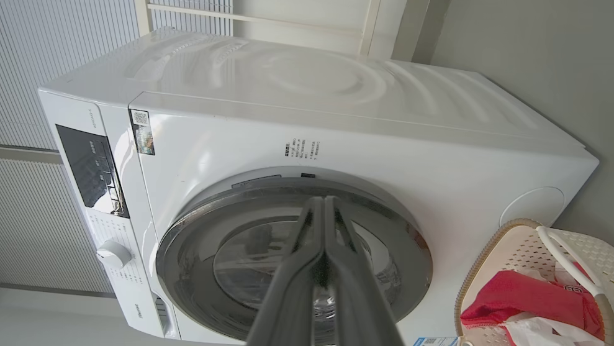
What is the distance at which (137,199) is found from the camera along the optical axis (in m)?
0.48

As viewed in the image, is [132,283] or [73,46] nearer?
[132,283]

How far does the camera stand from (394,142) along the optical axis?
0.41 m

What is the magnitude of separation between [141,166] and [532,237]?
1.958 ft

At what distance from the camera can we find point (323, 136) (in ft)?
1.32

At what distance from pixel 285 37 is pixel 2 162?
1525mm

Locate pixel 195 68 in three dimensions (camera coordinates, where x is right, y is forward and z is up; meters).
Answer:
(-0.191, 0.508, 0.178)

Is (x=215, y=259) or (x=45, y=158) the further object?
(x=45, y=158)

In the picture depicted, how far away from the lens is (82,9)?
110.1cm

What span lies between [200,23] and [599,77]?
1155 millimetres

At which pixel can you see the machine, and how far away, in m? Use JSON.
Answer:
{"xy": [352, 139], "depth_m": 0.404}

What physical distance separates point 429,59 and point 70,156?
1.03 meters

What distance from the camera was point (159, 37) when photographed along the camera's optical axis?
63.5cm

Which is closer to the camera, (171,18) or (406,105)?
(406,105)

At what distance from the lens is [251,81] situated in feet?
1.61

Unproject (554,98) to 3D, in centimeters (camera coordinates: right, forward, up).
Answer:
(45.7, 53.4, 13.7)

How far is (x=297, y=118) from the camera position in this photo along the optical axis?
1.343 ft

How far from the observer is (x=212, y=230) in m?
0.47
